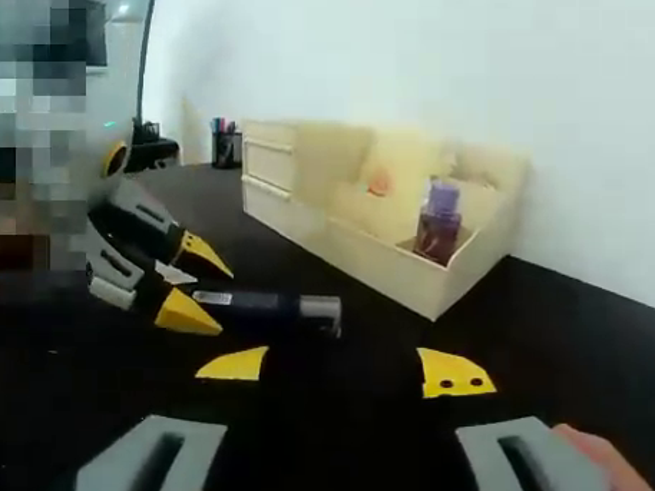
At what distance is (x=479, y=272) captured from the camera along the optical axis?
0.30 m

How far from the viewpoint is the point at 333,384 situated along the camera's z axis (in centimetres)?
18.6

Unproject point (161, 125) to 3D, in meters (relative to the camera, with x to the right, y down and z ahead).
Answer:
(-1.015, -0.689, 1.514)

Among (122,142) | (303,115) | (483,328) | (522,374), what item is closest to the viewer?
(122,142)

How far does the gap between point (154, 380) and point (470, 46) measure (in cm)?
51.9

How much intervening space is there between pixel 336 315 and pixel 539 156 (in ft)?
1.08

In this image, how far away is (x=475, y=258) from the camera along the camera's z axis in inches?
10.54

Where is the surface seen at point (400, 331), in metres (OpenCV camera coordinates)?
(0.059, 0.072, 0.239)

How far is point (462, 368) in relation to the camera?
0.09 m

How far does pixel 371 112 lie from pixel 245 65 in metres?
0.50

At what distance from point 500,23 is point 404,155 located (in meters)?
0.25

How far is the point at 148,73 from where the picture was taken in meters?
1.70

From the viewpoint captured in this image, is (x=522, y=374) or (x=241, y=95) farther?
(x=241, y=95)

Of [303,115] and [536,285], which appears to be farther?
[303,115]

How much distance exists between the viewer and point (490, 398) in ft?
0.23

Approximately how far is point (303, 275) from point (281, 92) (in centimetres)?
52.9

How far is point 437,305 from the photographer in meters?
0.24

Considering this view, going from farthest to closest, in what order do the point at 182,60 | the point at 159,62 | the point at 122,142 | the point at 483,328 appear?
1. the point at 159,62
2. the point at 182,60
3. the point at 483,328
4. the point at 122,142

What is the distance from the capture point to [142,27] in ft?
5.30

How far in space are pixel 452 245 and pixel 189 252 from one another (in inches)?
8.83

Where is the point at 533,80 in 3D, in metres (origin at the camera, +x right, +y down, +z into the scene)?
(0.270, -0.210, 0.283)

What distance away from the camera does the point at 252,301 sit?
217 mm
